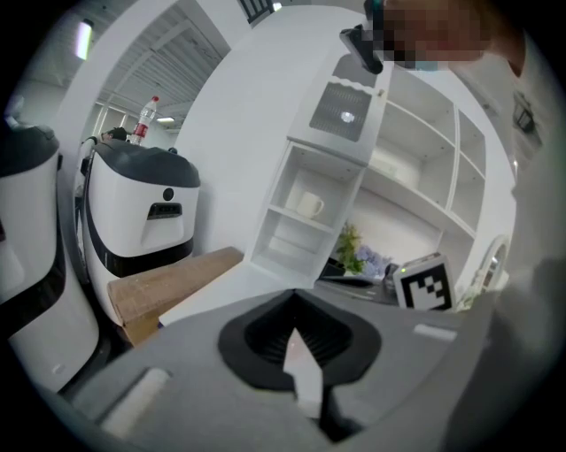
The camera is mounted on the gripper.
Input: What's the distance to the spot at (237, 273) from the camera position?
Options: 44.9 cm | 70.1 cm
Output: 44.9 cm
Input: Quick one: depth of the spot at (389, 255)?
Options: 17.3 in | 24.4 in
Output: 24.4 in
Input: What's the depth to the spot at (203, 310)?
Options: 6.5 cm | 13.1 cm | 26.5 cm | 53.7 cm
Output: 26.5 cm
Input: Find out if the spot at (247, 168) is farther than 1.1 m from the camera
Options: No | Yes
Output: No
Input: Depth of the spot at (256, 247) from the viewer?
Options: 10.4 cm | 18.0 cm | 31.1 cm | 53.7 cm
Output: 53.7 cm
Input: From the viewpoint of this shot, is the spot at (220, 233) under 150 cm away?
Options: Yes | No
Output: Yes
